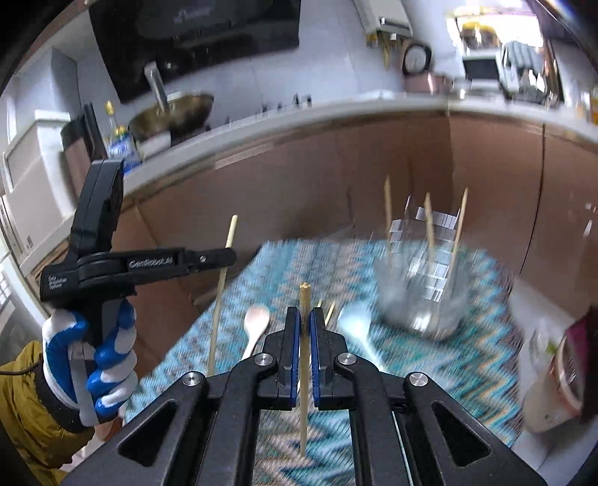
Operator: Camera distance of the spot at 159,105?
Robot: About 448 mm.
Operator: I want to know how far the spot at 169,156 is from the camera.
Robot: About 435 mm.
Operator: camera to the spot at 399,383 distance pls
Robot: About 67 mm.
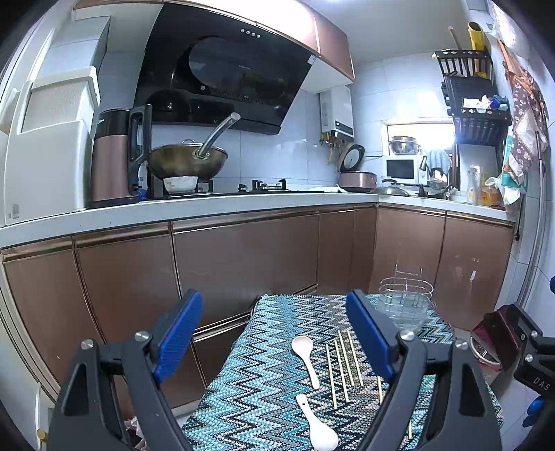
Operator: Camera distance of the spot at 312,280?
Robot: About 876 mm.
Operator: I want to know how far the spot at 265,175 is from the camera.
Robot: About 1324 mm.
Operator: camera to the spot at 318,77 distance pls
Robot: About 1172 mm.
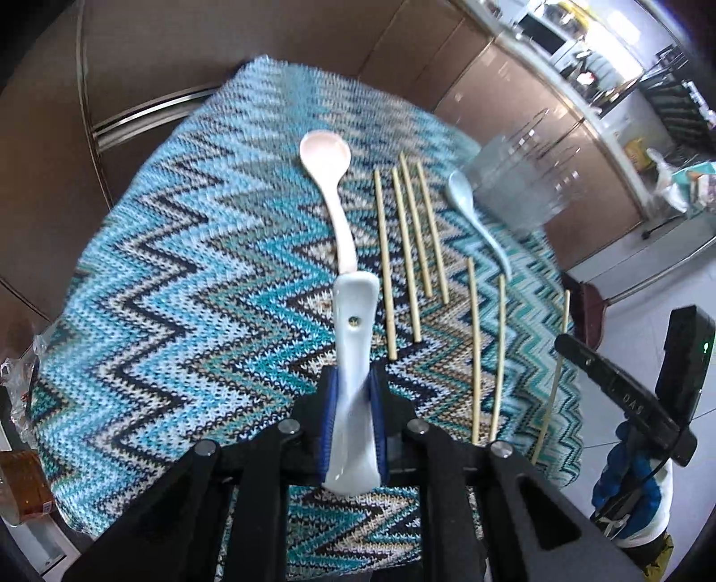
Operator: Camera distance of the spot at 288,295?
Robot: About 178 mm.
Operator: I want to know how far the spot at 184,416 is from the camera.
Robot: About 123 mm.
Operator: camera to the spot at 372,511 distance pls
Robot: About 139 mm.
